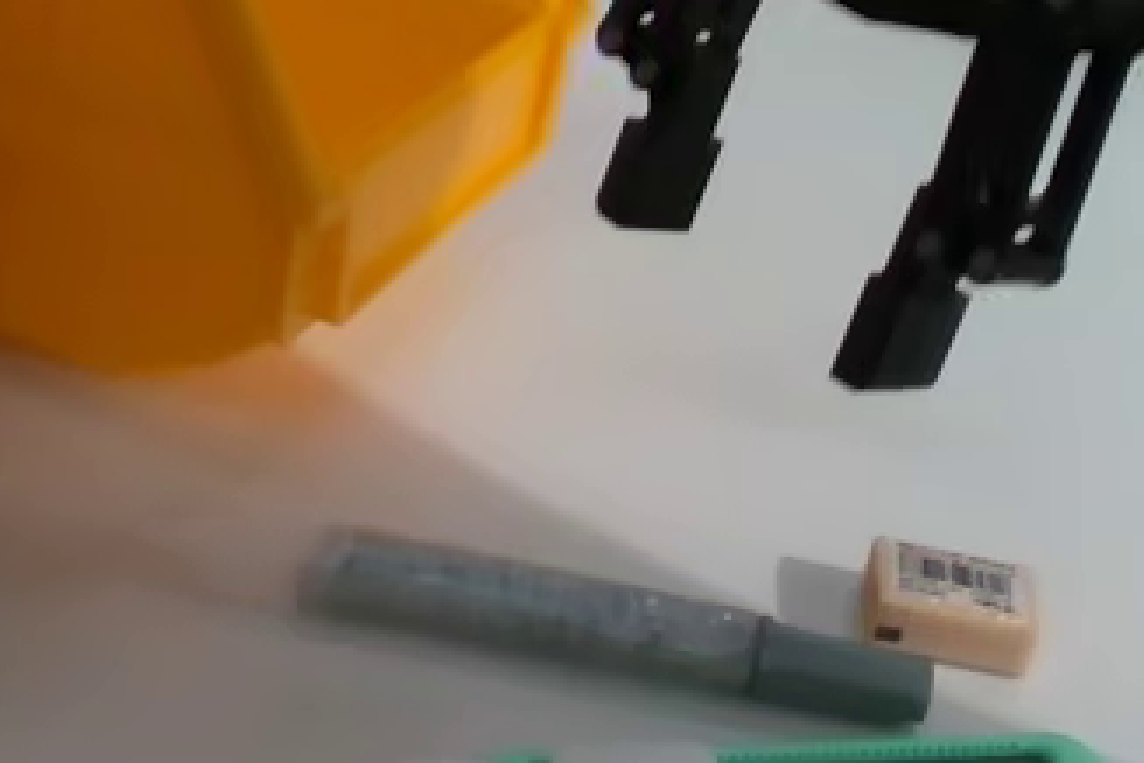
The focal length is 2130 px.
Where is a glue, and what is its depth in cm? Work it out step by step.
Pixel: (610, 624)
Opposite edges: (306, 565), (930, 691)
Size in the image = √((930 − 306)² + (691 − 565)²) = 637 px
Real size ≈ 11.2 cm
Depth = focal length × real size / size in the image = 2130 × 11.2 / 637 = 37.5 cm
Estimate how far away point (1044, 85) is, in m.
0.353
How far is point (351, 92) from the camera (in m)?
0.494
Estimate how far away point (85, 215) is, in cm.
40.3
